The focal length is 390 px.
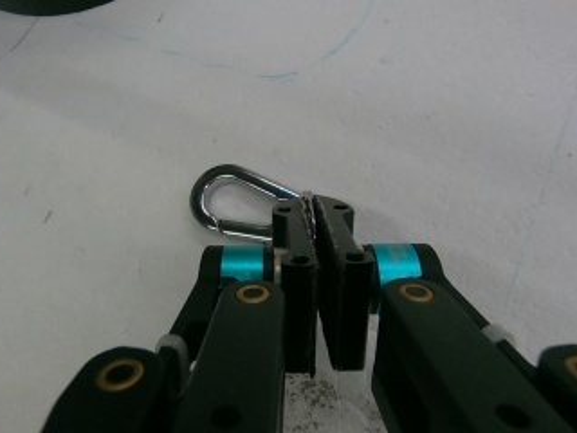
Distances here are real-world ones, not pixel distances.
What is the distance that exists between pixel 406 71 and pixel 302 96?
0.036 m

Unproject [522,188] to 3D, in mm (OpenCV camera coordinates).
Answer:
(69, -8, 119)

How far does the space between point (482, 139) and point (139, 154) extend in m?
0.114

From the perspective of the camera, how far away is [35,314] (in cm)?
12.8

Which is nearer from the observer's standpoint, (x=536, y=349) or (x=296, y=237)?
(x=296, y=237)

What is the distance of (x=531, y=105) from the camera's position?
0.124 m

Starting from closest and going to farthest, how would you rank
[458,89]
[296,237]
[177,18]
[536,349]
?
[296,237] → [536,349] → [458,89] → [177,18]

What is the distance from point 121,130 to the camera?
14.1 centimetres

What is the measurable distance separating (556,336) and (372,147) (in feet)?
0.240

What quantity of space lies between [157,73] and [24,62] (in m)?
0.061

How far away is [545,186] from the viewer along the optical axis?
11.8 centimetres

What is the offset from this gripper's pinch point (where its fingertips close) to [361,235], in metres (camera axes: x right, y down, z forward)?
(0.019, -0.001, 0.009)

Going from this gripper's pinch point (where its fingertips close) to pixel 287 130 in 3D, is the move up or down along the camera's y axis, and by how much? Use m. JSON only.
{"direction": "up", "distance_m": 0.035}

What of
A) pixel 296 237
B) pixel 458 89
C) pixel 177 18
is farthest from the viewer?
pixel 177 18

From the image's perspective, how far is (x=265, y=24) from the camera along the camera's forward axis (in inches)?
5.67

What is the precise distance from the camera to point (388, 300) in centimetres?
7.0

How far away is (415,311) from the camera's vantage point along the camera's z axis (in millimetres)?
66

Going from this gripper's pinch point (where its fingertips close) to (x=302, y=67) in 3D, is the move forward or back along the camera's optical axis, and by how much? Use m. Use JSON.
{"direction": "forward", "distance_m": 0.025}

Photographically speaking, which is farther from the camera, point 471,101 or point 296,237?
point 471,101

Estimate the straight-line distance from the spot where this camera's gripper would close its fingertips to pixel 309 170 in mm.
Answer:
26

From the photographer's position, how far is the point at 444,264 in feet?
0.382

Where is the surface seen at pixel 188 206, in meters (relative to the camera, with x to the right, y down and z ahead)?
(-0.034, -0.003, 0.130)

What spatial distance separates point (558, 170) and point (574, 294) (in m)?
0.036

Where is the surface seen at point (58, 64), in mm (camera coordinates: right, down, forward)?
(-93, -61, 152)

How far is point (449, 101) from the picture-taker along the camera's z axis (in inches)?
5.04

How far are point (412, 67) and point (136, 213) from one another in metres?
0.105

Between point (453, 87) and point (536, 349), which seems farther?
point (453, 87)
